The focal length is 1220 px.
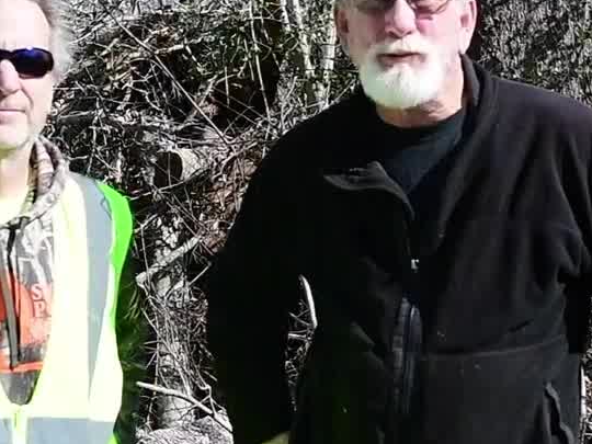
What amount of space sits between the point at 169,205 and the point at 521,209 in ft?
8.32

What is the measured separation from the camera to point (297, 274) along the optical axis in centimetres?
276

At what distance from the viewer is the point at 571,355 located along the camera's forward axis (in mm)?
2488

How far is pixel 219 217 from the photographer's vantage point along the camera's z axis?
4.76 metres

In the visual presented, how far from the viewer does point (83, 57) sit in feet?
16.2

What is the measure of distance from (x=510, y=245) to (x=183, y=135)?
272 cm

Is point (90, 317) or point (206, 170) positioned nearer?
point (90, 317)

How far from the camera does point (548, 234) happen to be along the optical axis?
2.37m

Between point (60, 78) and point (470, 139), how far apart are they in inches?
34.6

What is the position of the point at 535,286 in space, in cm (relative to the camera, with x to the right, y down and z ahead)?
(47, 13, 240)

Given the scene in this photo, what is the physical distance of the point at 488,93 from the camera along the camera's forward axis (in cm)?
249

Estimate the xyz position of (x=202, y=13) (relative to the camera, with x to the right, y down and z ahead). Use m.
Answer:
(-0.39, -0.86, 5.01)

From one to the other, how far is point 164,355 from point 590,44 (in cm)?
199

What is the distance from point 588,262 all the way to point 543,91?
38 cm

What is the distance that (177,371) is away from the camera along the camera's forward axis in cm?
449

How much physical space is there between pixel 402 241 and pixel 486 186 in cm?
20

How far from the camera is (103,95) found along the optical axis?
492cm

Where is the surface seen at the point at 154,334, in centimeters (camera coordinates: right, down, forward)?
(-52, 42, 449)

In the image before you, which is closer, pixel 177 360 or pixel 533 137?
pixel 533 137

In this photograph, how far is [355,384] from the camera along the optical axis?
2.49 metres

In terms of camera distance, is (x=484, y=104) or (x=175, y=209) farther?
(x=175, y=209)
